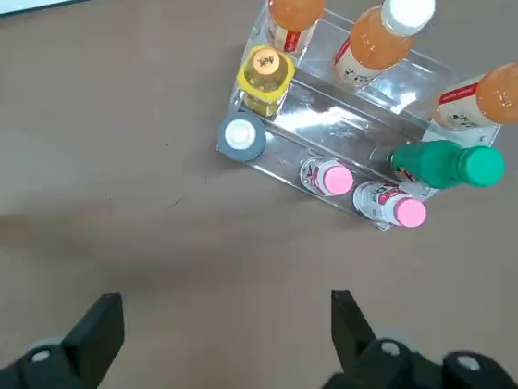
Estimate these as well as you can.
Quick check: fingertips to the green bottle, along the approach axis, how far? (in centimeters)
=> about 28.7 centimeters
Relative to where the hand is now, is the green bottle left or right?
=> right
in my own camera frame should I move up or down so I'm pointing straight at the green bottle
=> up
